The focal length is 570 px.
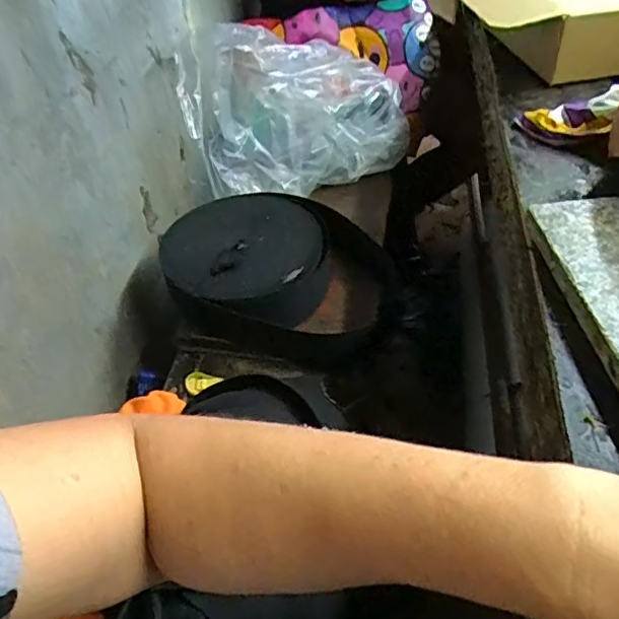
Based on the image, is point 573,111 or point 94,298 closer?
point 573,111

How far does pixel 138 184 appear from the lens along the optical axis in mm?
813

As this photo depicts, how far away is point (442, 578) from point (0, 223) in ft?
1.741

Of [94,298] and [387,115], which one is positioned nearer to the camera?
[94,298]

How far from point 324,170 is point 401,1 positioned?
1.271 feet

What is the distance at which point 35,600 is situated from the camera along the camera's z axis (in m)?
0.216

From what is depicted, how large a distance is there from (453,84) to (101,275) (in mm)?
760

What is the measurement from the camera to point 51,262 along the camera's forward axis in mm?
635

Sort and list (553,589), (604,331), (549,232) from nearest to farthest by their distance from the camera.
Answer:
(553,589)
(604,331)
(549,232)

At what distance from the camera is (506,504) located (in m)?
0.195

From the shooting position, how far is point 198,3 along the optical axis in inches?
41.03

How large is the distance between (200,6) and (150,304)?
24.32 inches

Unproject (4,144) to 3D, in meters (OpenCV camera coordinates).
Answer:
(-0.298, -0.161, 0.560)

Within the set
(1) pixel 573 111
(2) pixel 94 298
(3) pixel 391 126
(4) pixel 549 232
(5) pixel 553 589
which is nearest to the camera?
(5) pixel 553 589

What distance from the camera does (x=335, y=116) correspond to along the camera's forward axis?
0.911 meters

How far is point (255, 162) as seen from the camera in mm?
894

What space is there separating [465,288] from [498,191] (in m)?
0.818

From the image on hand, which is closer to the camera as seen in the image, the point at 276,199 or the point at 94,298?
the point at 94,298

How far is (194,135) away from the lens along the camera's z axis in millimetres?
789

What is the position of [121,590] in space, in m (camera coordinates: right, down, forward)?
(-0.087, 0.130, 0.265)

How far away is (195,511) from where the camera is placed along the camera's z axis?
253mm

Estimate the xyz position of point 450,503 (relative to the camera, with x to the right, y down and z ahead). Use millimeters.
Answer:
(50, 69, 203)

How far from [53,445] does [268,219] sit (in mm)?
601
